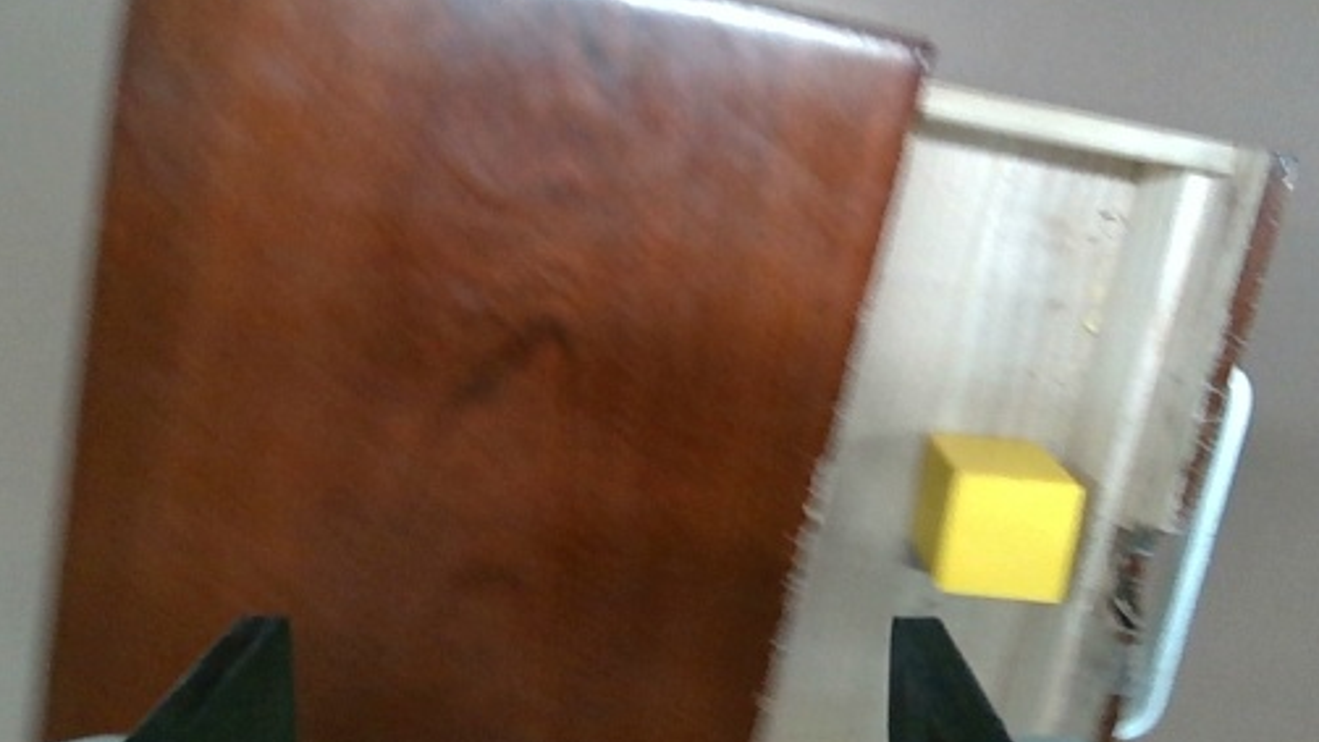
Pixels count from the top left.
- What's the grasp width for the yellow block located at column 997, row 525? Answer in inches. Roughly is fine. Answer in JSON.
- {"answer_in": 2}
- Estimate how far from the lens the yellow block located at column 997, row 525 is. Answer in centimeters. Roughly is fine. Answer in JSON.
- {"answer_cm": 38}
